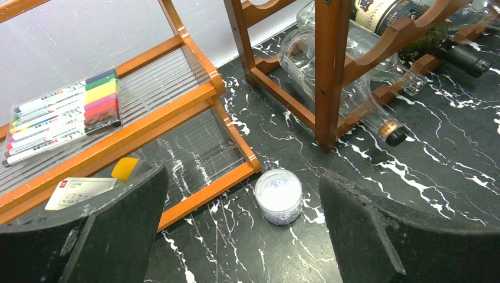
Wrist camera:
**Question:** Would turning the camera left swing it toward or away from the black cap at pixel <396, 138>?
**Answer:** away from

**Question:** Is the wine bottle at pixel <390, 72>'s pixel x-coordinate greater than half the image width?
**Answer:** yes

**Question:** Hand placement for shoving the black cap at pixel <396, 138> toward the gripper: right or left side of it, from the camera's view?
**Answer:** right

